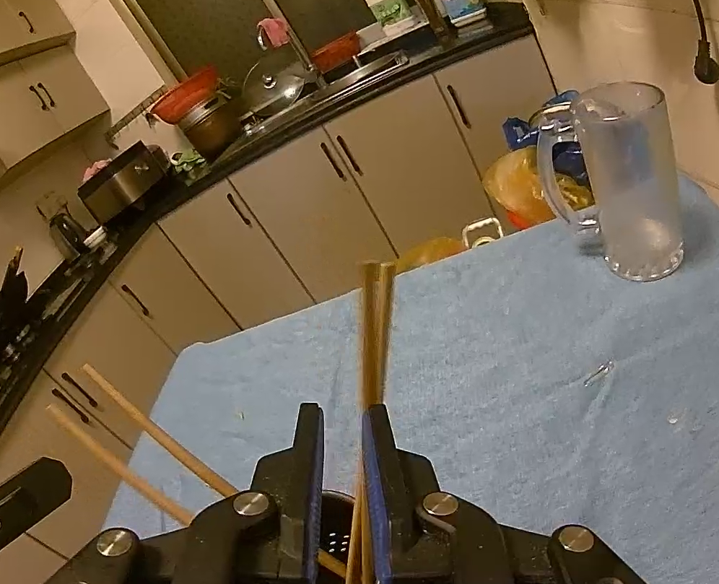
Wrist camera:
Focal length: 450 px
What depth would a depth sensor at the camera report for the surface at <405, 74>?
approx. 1.168 meters
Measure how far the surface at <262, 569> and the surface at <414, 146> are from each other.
approx. 1.338 meters
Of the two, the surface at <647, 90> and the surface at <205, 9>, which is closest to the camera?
the surface at <647, 90>
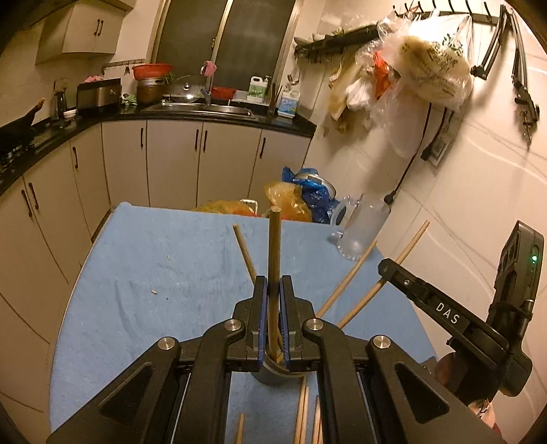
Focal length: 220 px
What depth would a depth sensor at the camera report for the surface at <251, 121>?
approx. 1.217 meters
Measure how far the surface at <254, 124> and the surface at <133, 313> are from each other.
approx. 1.220 meters
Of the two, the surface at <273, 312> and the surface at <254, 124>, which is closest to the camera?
the surface at <273, 312>
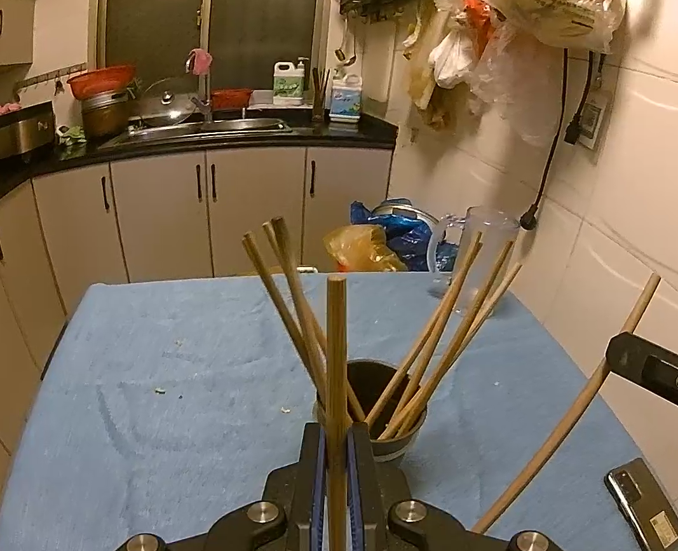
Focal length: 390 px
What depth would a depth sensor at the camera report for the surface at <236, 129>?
approx. 1.417 meters
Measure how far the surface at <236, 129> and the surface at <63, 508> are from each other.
approx. 1.421 meters
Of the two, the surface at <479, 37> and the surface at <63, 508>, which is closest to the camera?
the surface at <63, 508>
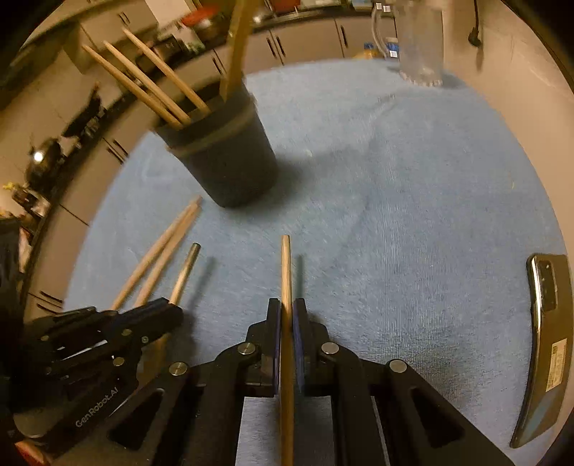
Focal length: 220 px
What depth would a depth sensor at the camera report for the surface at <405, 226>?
approx. 0.145 meters
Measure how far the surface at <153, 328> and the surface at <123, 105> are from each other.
approx. 1.296 meters
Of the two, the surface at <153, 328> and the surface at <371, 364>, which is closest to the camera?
the surface at <371, 364>
